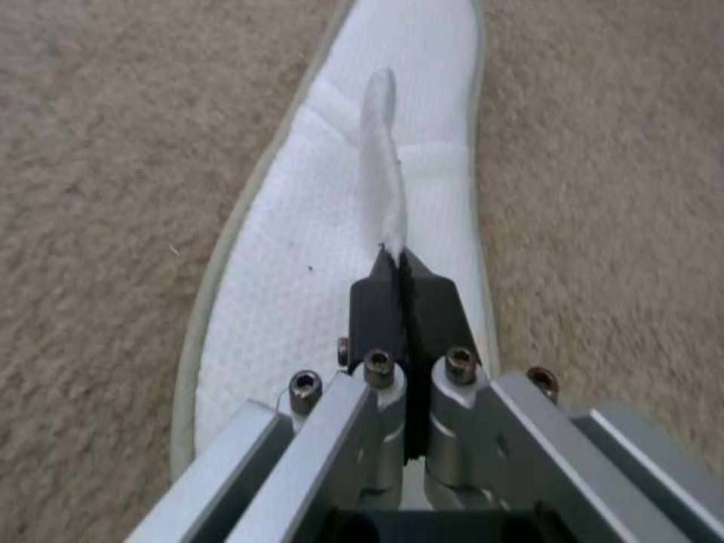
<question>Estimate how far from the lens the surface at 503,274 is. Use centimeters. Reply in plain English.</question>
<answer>The camera is 17.4 centimeters from the surface at 503,274.</answer>
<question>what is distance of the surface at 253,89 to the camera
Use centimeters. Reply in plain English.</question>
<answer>Roughly 19.0 centimeters.</answer>
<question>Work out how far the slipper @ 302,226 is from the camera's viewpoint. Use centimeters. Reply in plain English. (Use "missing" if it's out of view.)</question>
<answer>Estimated at 16.7 centimeters.</answer>
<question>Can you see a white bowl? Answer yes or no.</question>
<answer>no</answer>
